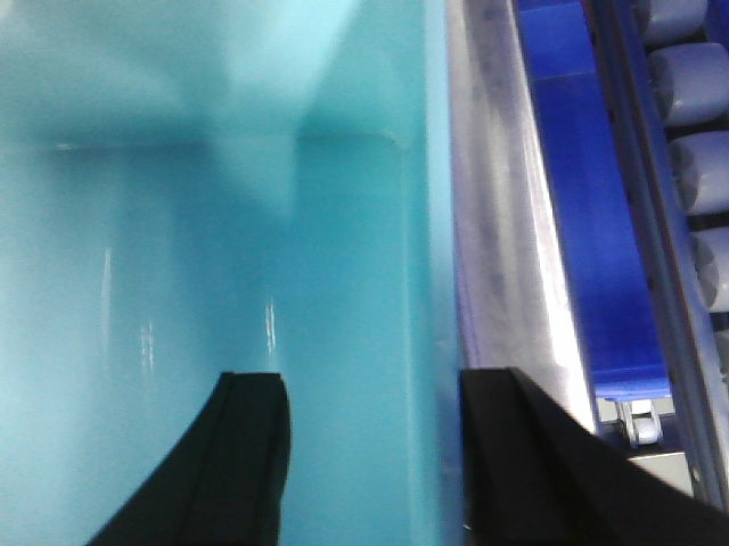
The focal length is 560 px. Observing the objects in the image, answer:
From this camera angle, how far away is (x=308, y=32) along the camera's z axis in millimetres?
171

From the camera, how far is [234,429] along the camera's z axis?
0.090 m

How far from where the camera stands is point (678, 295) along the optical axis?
0.217 m

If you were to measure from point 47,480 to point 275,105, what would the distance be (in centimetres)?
15.8

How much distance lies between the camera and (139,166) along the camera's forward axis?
0.224 metres

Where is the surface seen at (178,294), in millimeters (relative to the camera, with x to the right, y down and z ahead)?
(-68, 14, 209)

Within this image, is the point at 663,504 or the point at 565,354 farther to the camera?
the point at 565,354

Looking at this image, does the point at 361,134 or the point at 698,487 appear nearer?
the point at 361,134

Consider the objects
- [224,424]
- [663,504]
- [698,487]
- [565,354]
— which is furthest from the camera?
[698,487]

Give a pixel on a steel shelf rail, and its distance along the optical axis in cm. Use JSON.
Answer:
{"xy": [501, 226], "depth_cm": 21.2}

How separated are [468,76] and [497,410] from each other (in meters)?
0.167

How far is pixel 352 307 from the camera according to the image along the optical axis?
0.209 meters

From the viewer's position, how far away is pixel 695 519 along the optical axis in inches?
2.56

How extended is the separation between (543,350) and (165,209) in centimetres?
15.0

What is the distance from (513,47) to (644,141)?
6.5 cm

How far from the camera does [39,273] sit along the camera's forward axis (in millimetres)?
213

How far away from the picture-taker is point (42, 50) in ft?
0.607

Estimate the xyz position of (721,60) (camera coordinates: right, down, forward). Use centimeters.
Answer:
(13.9, -7.6, 22.1)
